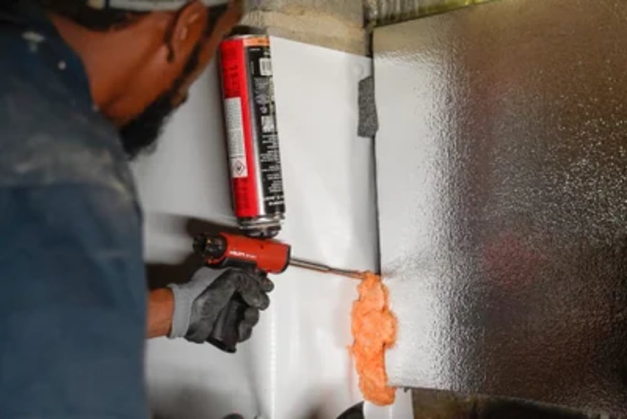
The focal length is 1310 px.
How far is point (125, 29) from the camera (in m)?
1.27
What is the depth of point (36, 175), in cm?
112.6
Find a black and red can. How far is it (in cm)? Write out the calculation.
Position in the image: (252, 134)
Edges: (244, 34), (261, 236)
Size in pixels = sqrt((261 - 244)^2 + (236 - 34)^2) = 203 px
Actual size: about 24.4 cm
Depth = focal length * actual size / size in pixels = 1310 * 24.4 / 203 = 157.5 cm
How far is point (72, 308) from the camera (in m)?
1.10
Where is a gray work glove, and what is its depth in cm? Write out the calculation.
Position in the image: (214, 300)
Edges: (173, 316), (272, 283)
Size in pixels = sqrt((272 - 173)^2 + (316 - 283)^2) = 104 px
Actual size: about 12.6 cm
Depth = focal length * actual size / size in pixels = 1310 * 12.6 / 104 = 158.7 cm
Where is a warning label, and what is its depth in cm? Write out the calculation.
Position in the image: (236, 137)
Edges: (232, 97), (239, 177)
Size in pixels = sqrt((239 - 232)^2 + (177 - 97)^2) = 80 px
Actual size: about 9.7 cm
Depth = focal length * actual size / size in pixels = 1310 * 9.7 / 80 = 158.8 cm
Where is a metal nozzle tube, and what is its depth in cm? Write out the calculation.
Position in the image: (324, 268)
Edges: (289, 261), (362, 276)
Size in pixels = sqrt((362 - 289)^2 + (276 - 261)^2) = 75 px
Actual size: about 9.4 cm
Depth = focal length * actual size / size in pixels = 1310 * 9.4 / 75 = 164.2 cm
